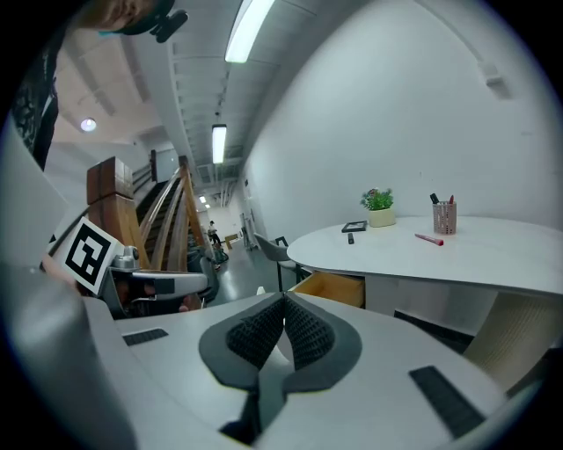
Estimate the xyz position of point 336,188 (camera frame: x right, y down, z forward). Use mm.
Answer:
(436, -280, 1015)

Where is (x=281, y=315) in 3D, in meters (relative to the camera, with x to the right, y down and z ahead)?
(0.000, 0.077, 0.097)

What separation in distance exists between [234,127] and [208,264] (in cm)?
251.7

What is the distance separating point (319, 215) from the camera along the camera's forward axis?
50.28 inches

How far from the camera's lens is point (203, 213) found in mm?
3828

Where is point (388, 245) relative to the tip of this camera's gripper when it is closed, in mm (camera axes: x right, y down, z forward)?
(357, 22, 263)

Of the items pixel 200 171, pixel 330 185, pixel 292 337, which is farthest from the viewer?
pixel 200 171

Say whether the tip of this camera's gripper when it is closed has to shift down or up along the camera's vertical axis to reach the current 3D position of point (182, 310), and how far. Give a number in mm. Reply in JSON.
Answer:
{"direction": "down", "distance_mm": 85}

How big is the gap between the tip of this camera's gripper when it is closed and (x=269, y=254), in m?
1.12

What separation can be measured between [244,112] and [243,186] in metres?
2.10

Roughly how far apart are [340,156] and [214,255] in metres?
3.51

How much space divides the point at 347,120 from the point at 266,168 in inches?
59.81

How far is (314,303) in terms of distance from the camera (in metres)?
0.09

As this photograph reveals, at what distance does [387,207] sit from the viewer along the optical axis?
564mm

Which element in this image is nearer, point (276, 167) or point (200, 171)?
point (276, 167)

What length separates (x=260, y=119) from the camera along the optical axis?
1819mm

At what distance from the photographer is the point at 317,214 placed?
1311 mm

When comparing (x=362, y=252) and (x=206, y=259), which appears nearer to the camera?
(x=362, y=252)

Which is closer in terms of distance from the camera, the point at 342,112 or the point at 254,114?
the point at 342,112

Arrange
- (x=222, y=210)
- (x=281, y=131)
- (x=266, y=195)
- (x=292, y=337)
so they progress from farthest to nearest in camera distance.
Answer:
(x=222, y=210) → (x=266, y=195) → (x=281, y=131) → (x=292, y=337)

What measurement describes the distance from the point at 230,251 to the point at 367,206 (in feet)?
13.78

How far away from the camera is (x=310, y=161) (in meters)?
1.19

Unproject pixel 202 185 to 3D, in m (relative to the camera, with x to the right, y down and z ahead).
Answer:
(-2.481, -1.189, 3.710)

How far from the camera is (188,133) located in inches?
71.28

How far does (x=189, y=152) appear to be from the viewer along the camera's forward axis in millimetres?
2126

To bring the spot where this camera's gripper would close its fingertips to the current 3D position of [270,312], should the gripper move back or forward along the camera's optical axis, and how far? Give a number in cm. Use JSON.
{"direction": "back", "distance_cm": 2.0}

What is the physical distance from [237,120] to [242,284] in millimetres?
2863
